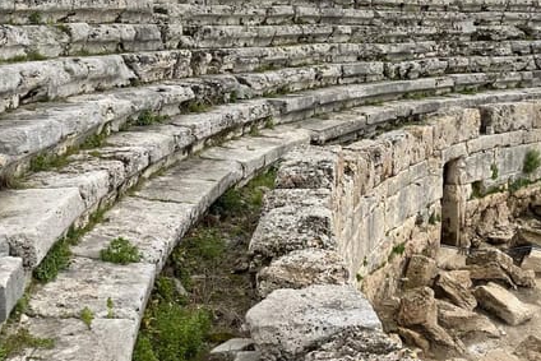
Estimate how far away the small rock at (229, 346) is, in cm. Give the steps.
Edges: (211, 354), (252, 341)
True span ≈ 21.3 cm
Span in the image = √((252 - 211)² + (354 - 341)²) = 43 px
Focal length ≈ 760 px
Distance = focal length × true span / span in the image = 760 × 21.3 / 43 = 376.5 cm
